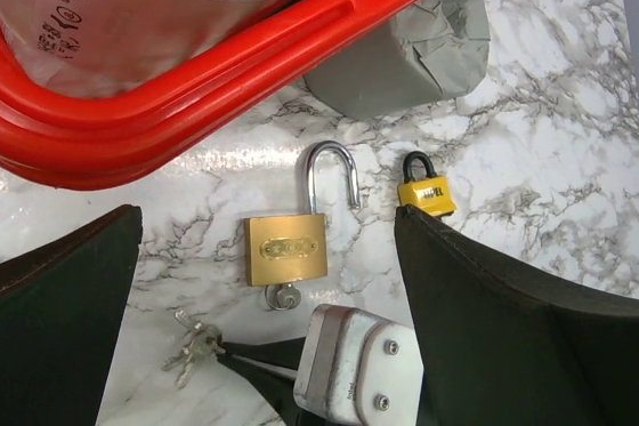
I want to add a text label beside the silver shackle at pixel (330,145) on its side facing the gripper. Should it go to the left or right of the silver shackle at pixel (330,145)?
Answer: Left
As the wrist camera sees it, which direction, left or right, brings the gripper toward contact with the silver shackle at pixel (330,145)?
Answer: Right
